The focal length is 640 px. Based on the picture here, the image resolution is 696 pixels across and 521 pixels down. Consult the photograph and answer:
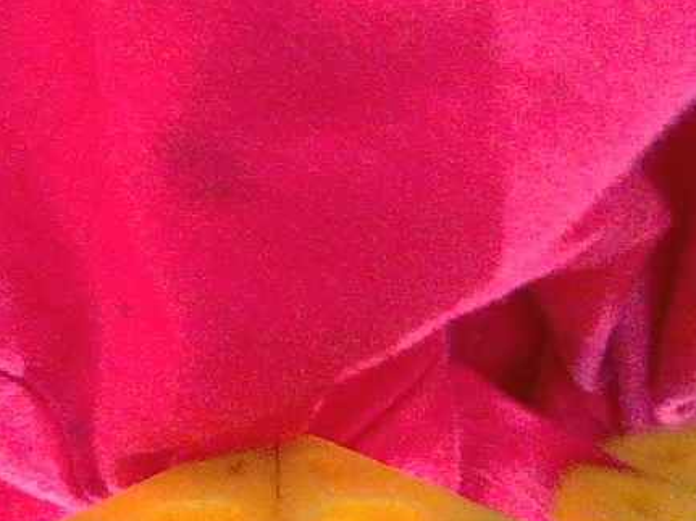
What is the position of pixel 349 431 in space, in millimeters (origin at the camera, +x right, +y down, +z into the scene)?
(0, 26, 99)

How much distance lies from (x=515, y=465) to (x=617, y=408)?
0.072 feet

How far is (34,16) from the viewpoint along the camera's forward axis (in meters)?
0.07

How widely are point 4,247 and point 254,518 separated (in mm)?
45

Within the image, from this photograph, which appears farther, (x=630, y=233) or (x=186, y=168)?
(x=630, y=233)

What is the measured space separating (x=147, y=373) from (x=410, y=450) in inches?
1.84

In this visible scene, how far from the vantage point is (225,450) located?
0.08 m

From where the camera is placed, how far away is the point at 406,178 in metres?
0.08

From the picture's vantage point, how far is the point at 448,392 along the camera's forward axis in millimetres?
110

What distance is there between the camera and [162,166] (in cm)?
7.3

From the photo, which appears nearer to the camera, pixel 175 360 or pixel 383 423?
pixel 175 360

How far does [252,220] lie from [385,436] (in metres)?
0.04

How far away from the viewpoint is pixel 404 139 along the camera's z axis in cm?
8.1

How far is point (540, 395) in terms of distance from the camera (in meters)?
0.12

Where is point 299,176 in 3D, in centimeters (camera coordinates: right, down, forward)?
(-0.6, -1.1, 7.9)

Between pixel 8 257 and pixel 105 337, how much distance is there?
1.6cm

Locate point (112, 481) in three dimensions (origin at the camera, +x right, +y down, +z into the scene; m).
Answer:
(-0.033, 0.031, 0.086)

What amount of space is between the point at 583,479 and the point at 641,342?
0.03 meters

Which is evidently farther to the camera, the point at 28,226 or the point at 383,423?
the point at 383,423

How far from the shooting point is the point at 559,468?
4.55 inches

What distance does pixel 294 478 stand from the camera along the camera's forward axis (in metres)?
0.08
